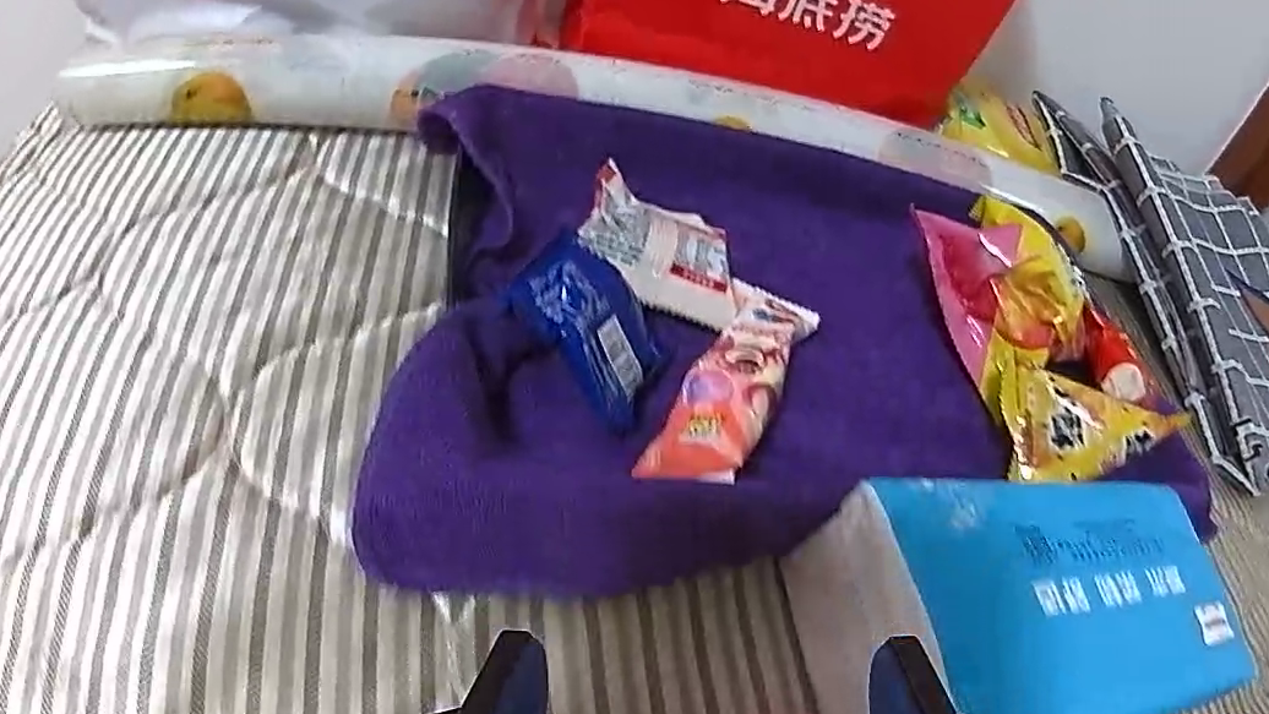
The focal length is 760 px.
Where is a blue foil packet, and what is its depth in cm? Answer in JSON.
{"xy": [592, 338], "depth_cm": 23.5}
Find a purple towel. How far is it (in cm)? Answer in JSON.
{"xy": [571, 505], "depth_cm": 18.8}
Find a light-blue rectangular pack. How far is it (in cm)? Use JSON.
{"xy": [1062, 606], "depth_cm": 19.1}
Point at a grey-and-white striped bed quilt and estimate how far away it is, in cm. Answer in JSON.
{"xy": [80, 485], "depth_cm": 17.0}
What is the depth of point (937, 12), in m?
0.357
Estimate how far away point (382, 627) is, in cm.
18.7
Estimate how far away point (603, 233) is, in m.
0.267
